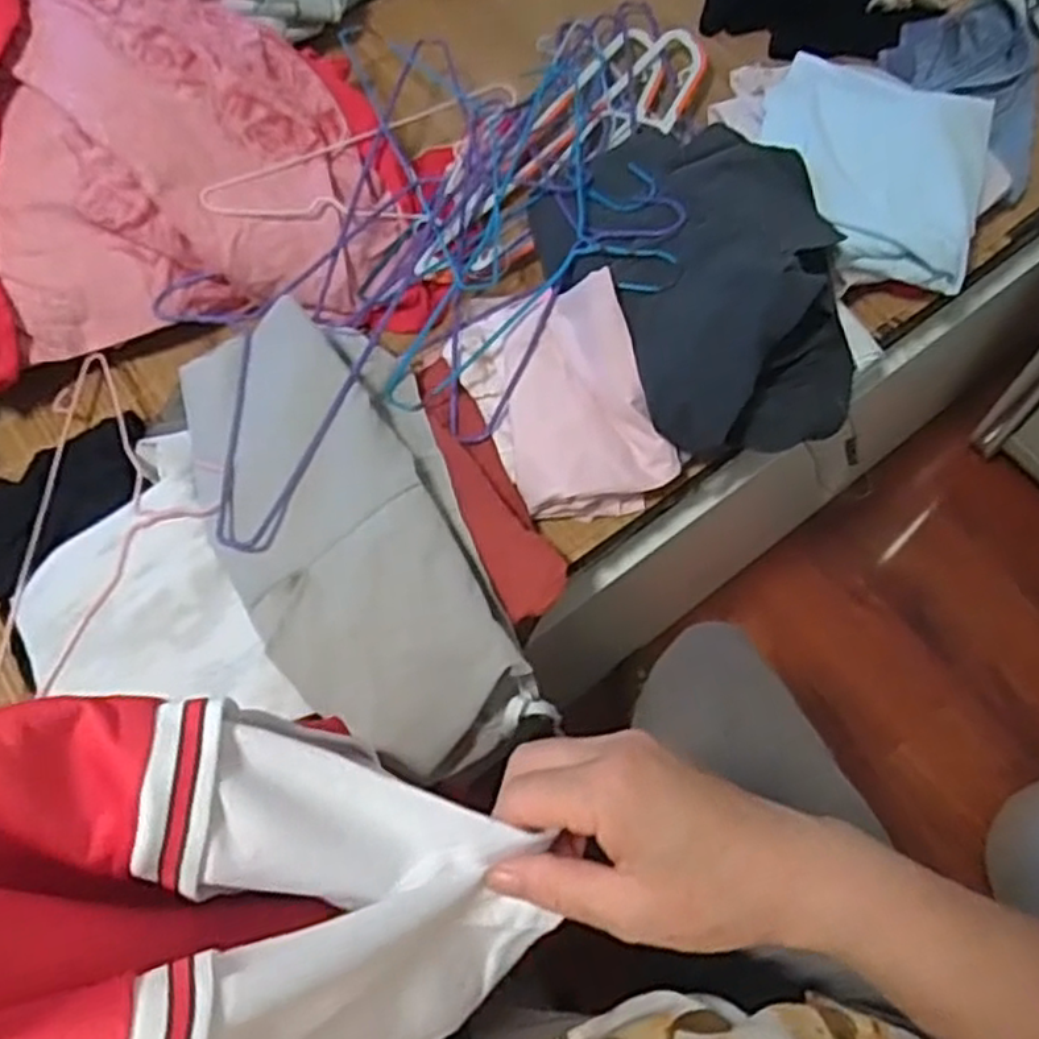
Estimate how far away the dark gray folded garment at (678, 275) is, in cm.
75.2
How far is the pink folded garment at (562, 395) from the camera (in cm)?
74.8
